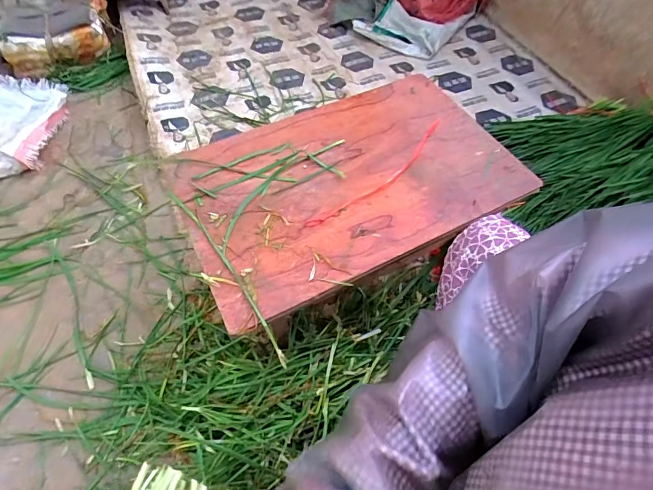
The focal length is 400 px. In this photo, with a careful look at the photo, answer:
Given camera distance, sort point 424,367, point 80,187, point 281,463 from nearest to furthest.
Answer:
point 424,367, point 281,463, point 80,187

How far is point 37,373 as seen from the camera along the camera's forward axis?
0.962 m

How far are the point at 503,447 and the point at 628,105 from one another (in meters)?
1.388

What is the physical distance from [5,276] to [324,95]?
1.181 meters

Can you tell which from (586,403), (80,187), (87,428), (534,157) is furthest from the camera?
(80,187)

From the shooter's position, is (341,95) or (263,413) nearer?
(263,413)

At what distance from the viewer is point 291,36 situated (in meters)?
1.883

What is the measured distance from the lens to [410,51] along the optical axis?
167.6cm

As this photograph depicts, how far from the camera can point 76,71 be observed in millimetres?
1677

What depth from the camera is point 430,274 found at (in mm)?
996

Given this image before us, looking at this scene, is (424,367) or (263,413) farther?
(263,413)

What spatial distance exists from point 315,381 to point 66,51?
1.740m

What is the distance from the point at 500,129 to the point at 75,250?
1385mm

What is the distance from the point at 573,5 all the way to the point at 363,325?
50.25 inches

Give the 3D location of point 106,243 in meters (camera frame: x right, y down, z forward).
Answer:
(-0.648, -0.005, 1.181)

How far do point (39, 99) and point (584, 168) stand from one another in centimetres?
190.7

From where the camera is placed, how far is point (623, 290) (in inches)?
9.34

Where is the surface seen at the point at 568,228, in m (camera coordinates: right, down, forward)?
(0.204, -0.014, 0.330)

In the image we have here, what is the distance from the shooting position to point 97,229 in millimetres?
1226

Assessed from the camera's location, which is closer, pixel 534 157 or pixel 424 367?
pixel 424 367

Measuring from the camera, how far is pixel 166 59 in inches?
65.34

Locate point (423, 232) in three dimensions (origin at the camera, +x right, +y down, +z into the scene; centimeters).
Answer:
(16.1, -2.1, 65.5)

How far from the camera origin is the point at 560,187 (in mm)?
1074
